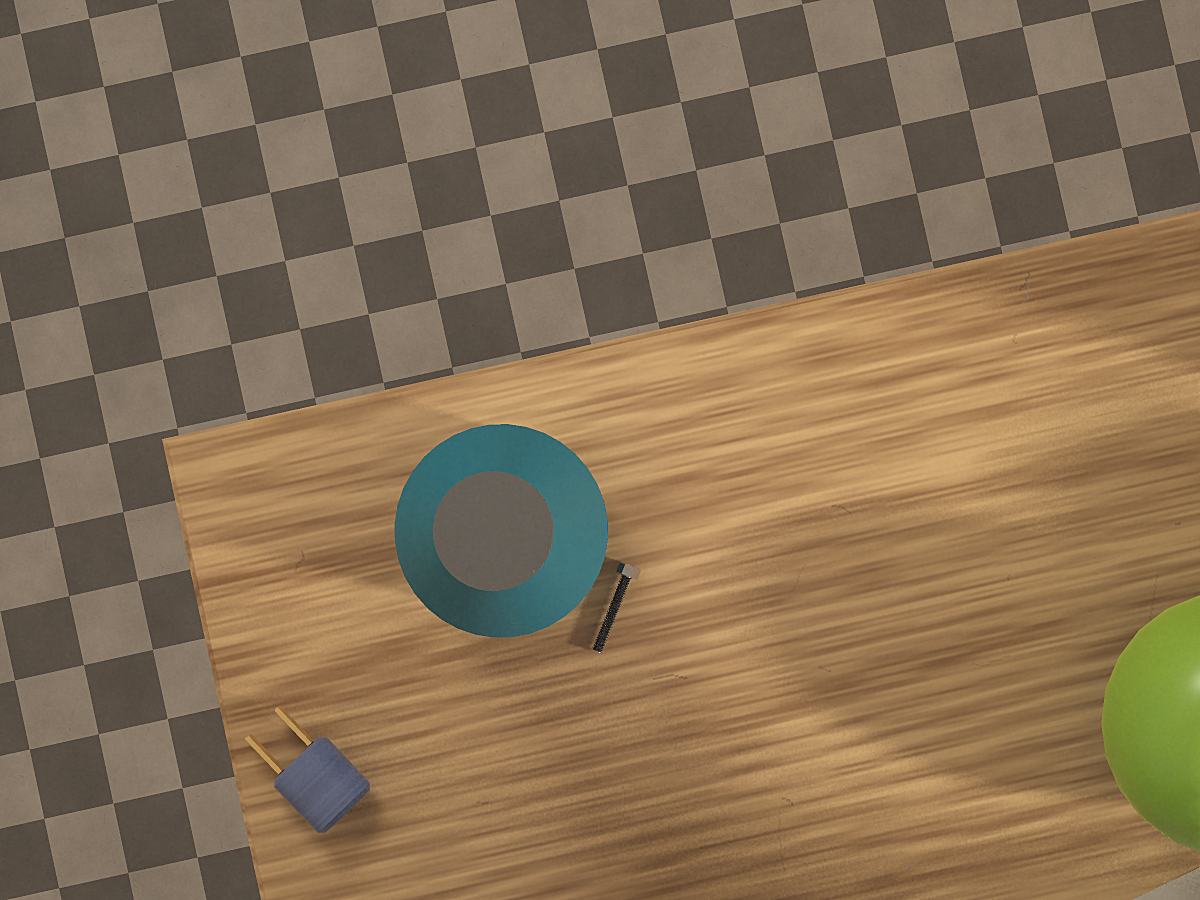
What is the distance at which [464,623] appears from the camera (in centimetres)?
62.8

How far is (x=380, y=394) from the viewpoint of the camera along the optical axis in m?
0.745

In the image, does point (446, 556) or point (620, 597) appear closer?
point (446, 556)

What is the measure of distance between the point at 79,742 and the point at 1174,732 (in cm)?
108.6

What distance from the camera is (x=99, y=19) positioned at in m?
1.632

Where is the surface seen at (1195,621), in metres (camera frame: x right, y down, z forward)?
(0.175, 0.050, 0.687)

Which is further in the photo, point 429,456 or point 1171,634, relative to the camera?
point 1171,634

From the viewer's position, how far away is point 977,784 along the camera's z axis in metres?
0.740

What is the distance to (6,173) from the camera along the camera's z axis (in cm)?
162.9

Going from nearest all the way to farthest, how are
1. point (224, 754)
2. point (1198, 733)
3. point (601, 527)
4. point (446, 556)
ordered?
point (446, 556)
point (601, 527)
point (1198, 733)
point (224, 754)

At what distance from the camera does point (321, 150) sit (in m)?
1.629

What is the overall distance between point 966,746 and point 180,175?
1.019 metres

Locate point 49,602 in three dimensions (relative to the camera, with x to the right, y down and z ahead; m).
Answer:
(-0.381, 0.106, 1.619)

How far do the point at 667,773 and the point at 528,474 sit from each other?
167 mm

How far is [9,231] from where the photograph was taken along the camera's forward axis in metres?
1.628

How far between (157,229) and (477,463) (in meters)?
1.064

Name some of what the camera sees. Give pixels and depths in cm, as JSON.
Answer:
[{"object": "plug", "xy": [316, 779], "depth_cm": 72.3}]

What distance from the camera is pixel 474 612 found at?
620 mm
